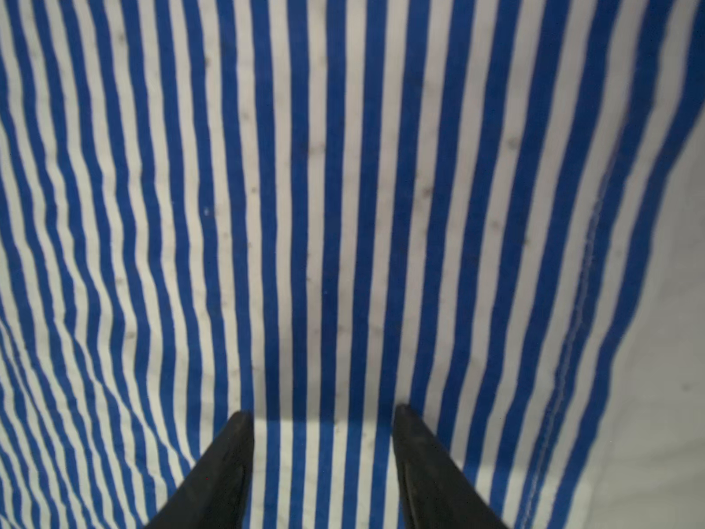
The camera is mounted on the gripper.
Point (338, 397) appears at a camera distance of 0.100 m.
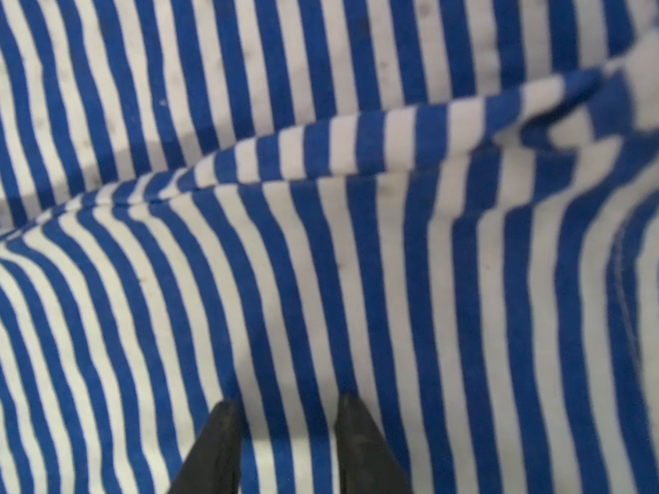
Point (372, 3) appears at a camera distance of 0.077 m.
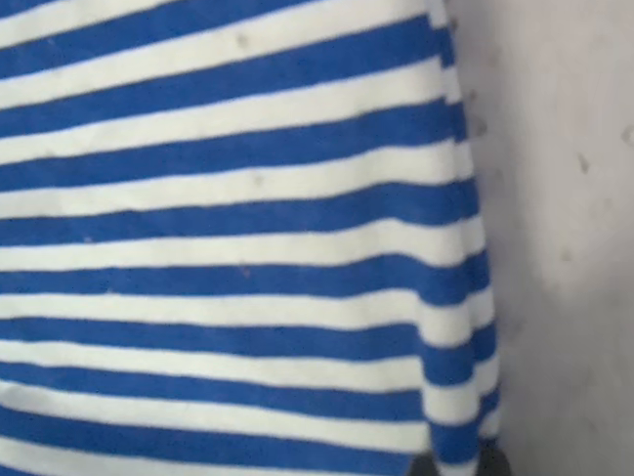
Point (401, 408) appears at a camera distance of 0.105 m.
